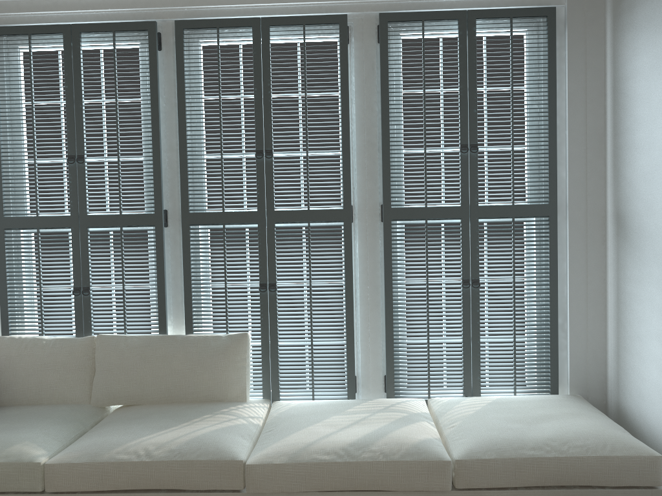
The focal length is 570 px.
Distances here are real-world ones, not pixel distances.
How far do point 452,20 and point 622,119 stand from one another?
36.7 inches

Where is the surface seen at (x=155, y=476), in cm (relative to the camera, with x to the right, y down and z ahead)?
(-67, 87, 219)

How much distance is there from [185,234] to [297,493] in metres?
1.38

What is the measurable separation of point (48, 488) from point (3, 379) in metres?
0.86

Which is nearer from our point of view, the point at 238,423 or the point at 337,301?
the point at 238,423

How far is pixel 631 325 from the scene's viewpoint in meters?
2.60

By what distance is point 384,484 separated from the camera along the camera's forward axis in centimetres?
214

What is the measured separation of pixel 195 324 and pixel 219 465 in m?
0.96

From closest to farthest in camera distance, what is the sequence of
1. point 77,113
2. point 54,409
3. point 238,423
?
1. point 238,423
2. point 54,409
3. point 77,113

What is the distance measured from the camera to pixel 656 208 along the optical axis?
2.37 metres

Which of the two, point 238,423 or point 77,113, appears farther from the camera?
point 77,113

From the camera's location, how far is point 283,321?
291 centimetres

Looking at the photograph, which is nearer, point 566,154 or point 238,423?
point 238,423

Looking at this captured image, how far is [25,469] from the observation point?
2.20m

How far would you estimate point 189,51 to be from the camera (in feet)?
9.67

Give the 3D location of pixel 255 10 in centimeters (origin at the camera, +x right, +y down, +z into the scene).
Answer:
(-38, -120, 288)

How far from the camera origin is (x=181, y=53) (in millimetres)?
2868

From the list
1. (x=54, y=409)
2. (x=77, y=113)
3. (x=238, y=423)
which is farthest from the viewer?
(x=77, y=113)

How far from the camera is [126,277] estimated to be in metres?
2.93

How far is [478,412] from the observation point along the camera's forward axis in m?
2.58

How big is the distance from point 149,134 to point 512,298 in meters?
2.03

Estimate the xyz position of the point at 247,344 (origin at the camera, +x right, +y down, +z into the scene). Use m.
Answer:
(-0.42, 0.48, 2.86)

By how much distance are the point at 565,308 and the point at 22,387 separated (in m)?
2.73
